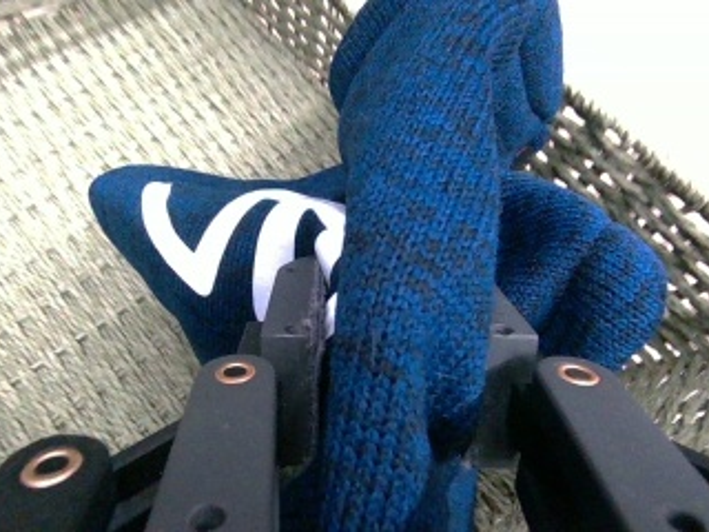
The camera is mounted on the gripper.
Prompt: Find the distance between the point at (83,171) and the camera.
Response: The distance between the lens and the point at (83,171) is 9.9in.

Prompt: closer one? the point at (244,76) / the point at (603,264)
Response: The point at (244,76) and the point at (603,264) differ in depth, and the closer of them is the point at (603,264).

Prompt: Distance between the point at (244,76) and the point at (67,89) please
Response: Going straight from the point at (244,76) to the point at (67,89) covers 4.0in.

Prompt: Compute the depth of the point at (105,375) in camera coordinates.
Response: The depth of the point at (105,375) is 8.6in.

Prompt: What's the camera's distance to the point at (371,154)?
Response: From the viewpoint of this photo, the point at (371,154) is 3.2in away.

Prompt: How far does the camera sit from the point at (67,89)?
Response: The photo places the point at (67,89) at a depth of 10.6in.

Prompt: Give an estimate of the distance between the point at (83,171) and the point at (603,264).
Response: Between the point at (83,171) and the point at (603,264), the distance is 10.0in.

